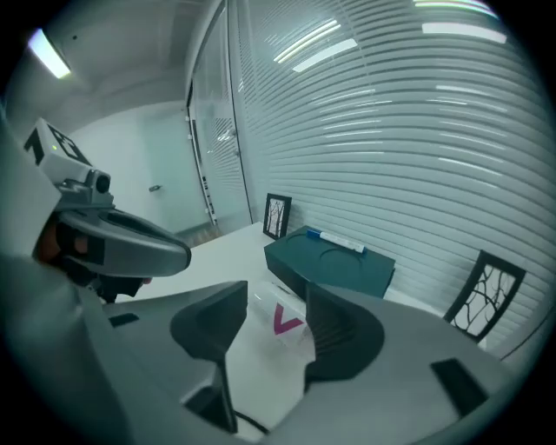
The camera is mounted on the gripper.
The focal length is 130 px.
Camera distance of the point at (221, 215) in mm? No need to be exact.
1290 mm

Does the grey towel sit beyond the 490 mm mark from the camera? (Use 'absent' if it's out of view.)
absent

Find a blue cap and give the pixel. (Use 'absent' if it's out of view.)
(314, 234)

